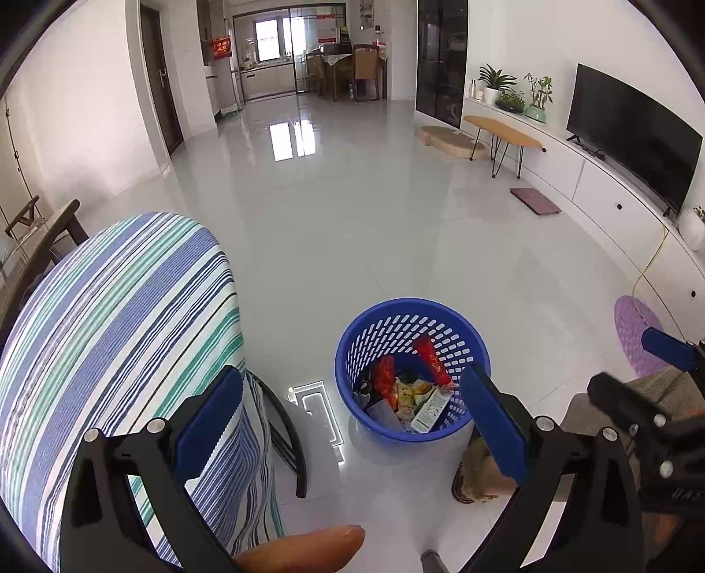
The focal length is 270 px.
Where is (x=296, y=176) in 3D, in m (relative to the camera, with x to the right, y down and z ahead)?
(-0.320, -0.684, 1.416)

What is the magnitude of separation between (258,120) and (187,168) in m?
1.39

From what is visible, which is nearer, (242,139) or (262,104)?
(242,139)

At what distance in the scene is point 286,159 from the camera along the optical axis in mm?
1622

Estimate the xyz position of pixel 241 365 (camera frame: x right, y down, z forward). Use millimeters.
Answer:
(-84, 53, 186)

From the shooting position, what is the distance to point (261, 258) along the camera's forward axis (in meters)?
0.96

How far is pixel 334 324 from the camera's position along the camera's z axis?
0.76 metres

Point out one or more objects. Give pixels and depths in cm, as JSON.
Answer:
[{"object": "white-green carton", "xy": [430, 412], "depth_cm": 46.5}, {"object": "blue perforated basket", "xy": [388, 318], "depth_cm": 49.1}]

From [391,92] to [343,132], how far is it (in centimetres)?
197.6

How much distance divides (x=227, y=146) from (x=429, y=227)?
2134mm

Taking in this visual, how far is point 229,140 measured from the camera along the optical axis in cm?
219.2

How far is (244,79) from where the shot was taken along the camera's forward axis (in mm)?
3584

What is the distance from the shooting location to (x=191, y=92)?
2.21 metres

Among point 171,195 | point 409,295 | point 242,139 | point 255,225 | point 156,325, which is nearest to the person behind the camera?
point 156,325

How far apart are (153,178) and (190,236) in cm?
242.0

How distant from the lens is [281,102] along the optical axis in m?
3.44

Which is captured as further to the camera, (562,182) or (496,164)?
(496,164)

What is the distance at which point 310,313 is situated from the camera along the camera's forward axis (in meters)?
0.79
